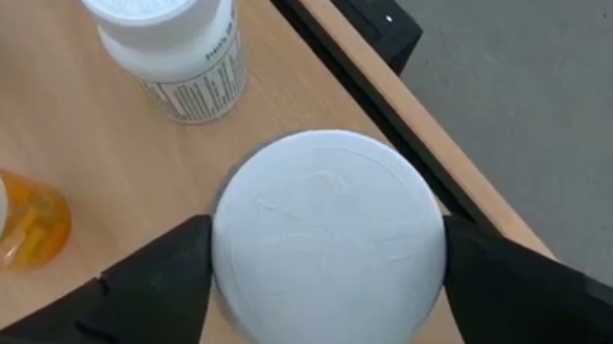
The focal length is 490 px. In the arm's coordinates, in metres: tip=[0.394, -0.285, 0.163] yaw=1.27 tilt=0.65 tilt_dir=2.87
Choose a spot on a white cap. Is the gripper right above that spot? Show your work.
White cap: pixel (328, 247)
Going straight down, the gripper lands at: (331, 233)
Error right in the image ≈ -0.002 m
Error up in the image ≈ -0.005 m
Image right, in the arm's axes = (cos(yaw), sin(yaw)) = (cos(1.27), sin(1.27)) = (0.296, 0.955)
Image up, in the arm's axes = (-sin(yaw), cos(yaw)) = (-0.955, 0.296)
Move = error right · image right + error up · image up = -0.002 · (0.296, 0.955) + (-0.005) · (-0.955, 0.296) = (0.004, -0.003) m
New position = tip + move = (0.394, -0.285) + (0.004, -0.003) = (0.398, -0.288) m
Distance to move = √(0.004² + (-0.003)²) = 0.005 m
Lined up (within 0.02 m)? 0.005 < 0.02, so yes
